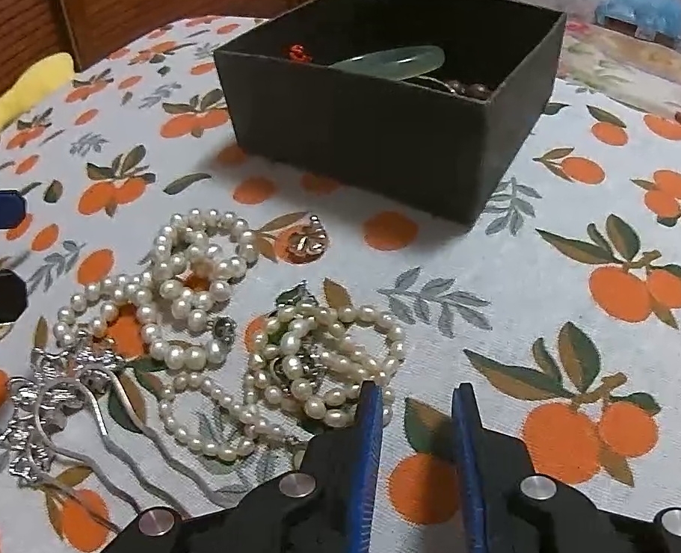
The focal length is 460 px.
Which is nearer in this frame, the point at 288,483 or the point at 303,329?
the point at 288,483

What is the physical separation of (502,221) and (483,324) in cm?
5.2

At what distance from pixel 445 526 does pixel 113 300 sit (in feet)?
0.484

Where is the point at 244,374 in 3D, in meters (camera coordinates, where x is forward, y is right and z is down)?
(0.147, -0.032, 0.032)

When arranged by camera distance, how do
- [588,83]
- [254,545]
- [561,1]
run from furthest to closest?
[561,1]
[588,83]
[254,545]

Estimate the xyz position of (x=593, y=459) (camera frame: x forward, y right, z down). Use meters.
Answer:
(0.113, 0.073, 0.054)

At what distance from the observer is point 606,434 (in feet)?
0.382

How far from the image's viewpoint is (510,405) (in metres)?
0.128

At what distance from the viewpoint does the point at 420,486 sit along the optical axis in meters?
0.117

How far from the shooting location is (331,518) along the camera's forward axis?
74 mm

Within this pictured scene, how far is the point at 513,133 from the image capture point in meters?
0.177

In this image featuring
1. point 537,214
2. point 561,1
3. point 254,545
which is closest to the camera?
point 254,545

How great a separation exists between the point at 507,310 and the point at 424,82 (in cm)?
12.6

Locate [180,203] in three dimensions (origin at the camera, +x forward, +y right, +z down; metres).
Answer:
(0.208, -0.077, -0.034)

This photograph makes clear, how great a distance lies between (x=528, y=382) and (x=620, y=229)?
0.286 feet

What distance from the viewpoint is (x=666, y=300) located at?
0.467ft

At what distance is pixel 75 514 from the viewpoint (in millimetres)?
119

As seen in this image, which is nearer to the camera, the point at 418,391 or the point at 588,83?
the point at 418,391

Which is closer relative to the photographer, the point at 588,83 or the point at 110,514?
the point at 110,514

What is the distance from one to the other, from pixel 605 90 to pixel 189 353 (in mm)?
1013

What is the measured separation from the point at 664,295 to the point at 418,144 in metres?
0.111

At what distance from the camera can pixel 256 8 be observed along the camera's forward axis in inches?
44.21

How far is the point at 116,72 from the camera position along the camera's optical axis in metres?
0.343
